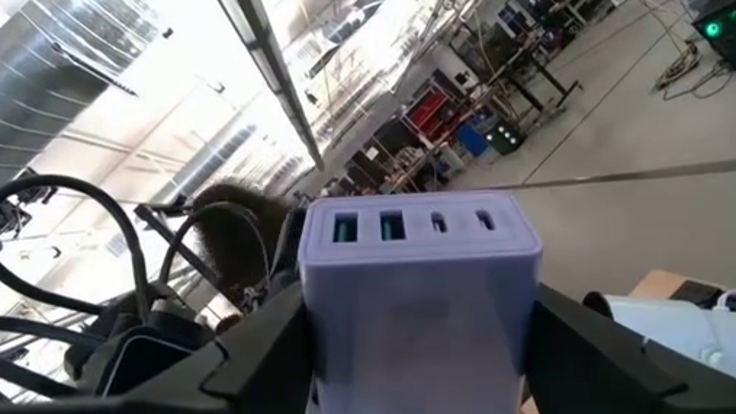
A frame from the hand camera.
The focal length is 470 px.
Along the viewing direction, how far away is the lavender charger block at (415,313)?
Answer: Roughly 8.9 centimeters
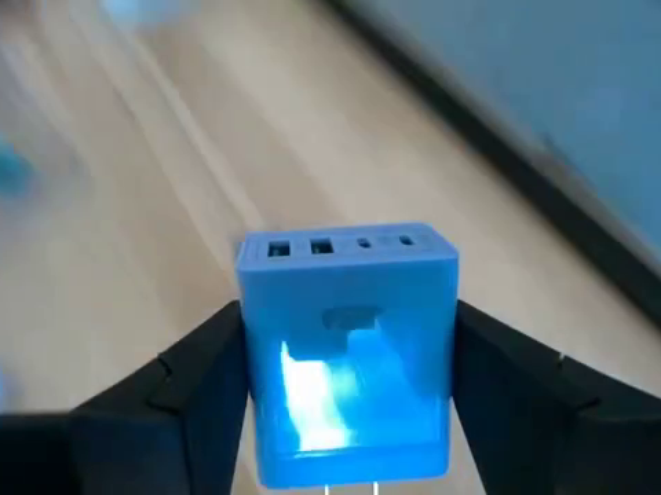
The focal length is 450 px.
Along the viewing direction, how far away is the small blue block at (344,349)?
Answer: Roughly 9.0 centimeters
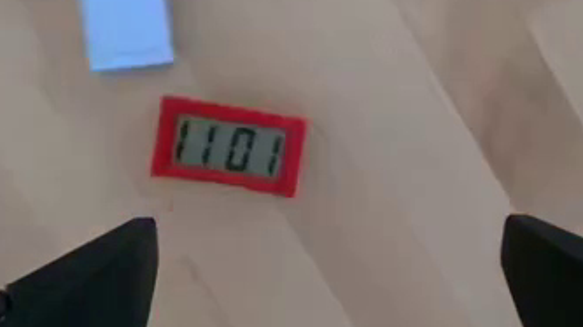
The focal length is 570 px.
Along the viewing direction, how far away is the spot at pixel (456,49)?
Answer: Roughly 25.9 centimeters
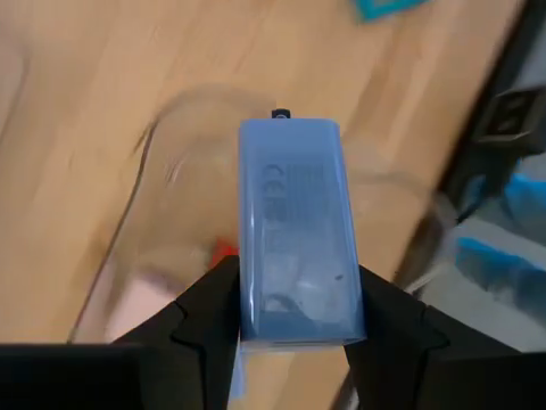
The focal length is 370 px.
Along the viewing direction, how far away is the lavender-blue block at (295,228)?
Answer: Roughly 8.5 centimeters
